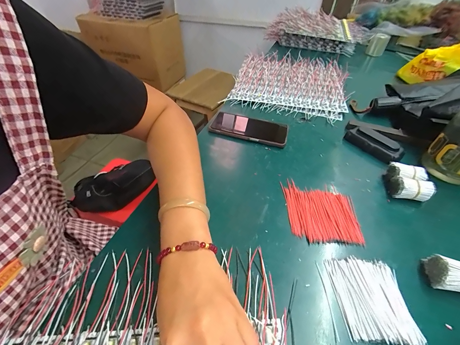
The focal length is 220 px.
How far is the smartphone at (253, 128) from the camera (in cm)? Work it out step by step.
Edges: (212, 121), (286, 137)
Real size parallel to the image plane ≈ 16.6 cm
Apparent size = √((286 - 212)² + (137 - 121)²) = 76 px
Distance = focal length · real size / apparent size = 220 · 16.6 / 76 = 48.1 cm
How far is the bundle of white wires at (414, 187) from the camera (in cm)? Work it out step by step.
Edges: (387, 185), (436, 192)
Real size parallel to the image plane ≈ 7.9 cm
Apparent size = √((436 - 387)² + (192 - 185)²) = 49 px
Distance = focal length · real size / apparent size = 220 · 7.9 / 49 = 35.5 cm
